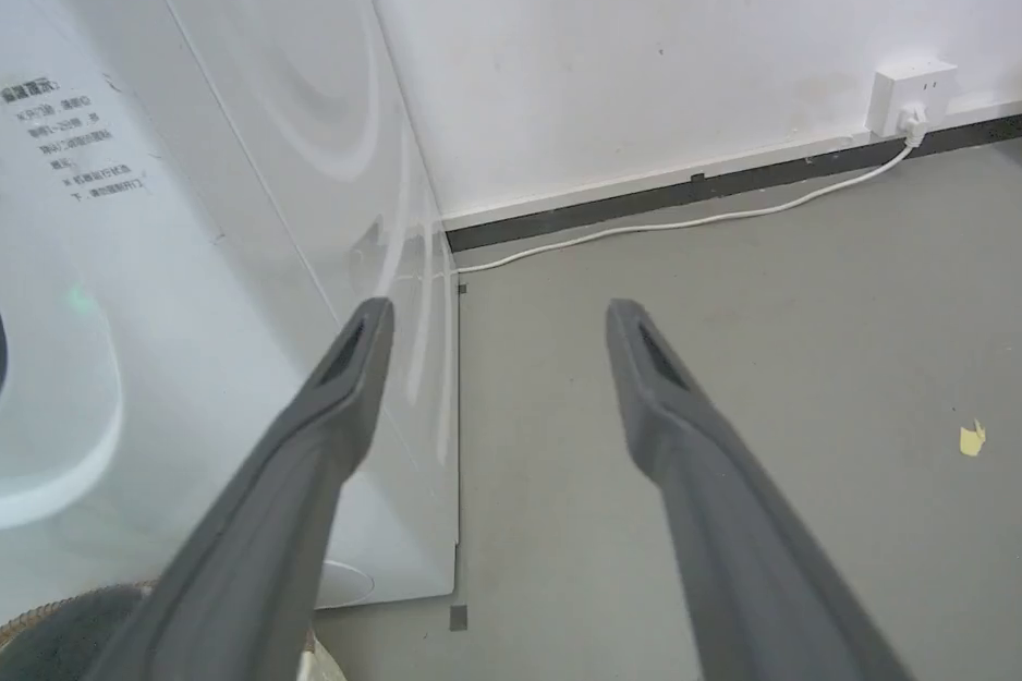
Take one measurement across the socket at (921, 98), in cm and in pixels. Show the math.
True size ~ 10.9 cm
Opposite edges: (871, 98), (951, 98)
Apparent size = 951 - 871 = 80 px
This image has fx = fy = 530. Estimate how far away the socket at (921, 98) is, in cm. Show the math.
Depth = focal length * true size / apparent size = 530 * 10.9 / 80 = 72.2 cm
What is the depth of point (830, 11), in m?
0.67
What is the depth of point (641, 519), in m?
0.50
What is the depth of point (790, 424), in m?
0.54
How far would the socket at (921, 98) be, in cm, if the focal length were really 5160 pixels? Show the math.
Depth = focal length * true size / apparent size = 5160 * 10.9 / 80 = 703.0 cm
